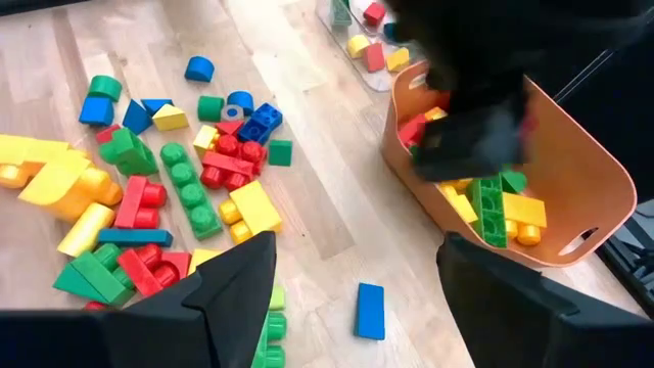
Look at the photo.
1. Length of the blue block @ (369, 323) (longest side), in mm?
57 mm
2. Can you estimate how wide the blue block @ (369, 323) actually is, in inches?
1.2 in
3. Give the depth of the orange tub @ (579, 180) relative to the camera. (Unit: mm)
413 mm
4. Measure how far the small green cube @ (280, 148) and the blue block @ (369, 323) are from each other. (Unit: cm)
24.5 cm
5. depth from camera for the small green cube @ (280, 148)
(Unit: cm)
44.9 cm
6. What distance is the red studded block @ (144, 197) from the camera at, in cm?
38.4 cm
